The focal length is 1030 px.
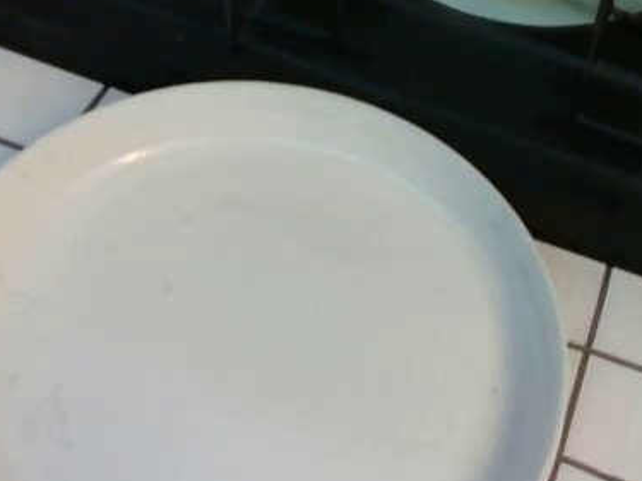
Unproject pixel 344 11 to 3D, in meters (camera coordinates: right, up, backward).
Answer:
(0.009, 0.086, -0.386)

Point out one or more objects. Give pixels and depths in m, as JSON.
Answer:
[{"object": "plate", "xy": [226, 362], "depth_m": 0.314}]

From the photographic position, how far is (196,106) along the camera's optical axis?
0.346 metres

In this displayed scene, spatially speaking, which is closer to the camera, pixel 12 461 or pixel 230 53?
pixel 12 461

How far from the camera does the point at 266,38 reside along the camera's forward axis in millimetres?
376

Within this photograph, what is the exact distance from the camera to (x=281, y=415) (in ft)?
1.006

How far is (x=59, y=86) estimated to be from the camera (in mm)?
368

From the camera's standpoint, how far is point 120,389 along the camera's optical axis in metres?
0.307

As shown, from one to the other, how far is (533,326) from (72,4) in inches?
7.95

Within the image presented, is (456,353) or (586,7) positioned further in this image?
(586,7)

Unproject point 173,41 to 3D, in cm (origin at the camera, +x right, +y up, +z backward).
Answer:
(-5.3, 7.1, -37.7)

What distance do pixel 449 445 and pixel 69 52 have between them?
7.57 inches

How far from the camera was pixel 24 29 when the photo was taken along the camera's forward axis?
1.234ft

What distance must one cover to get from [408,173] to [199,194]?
0.069 m

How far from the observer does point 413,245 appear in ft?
1.109

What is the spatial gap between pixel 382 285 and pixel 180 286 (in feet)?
0.209

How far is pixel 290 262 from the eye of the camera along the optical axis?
1.094 ft
